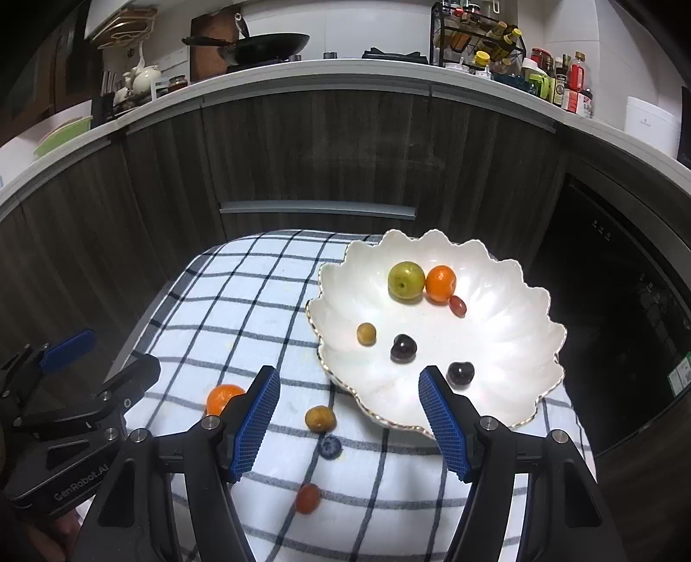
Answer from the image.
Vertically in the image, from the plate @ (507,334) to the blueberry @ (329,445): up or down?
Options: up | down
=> down
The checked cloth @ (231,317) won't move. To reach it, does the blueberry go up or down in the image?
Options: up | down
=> up
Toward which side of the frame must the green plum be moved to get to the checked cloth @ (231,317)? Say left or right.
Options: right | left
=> left
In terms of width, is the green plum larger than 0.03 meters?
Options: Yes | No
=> Yes
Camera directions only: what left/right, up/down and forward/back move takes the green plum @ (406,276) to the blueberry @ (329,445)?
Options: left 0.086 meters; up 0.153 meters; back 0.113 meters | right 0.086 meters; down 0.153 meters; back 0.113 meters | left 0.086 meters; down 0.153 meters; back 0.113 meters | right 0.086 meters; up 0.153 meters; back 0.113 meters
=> left 0.086 meters; down 0.153 meters; back 0.113 meters
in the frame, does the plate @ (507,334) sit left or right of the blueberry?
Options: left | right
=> right
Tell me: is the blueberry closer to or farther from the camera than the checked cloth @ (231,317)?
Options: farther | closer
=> closer
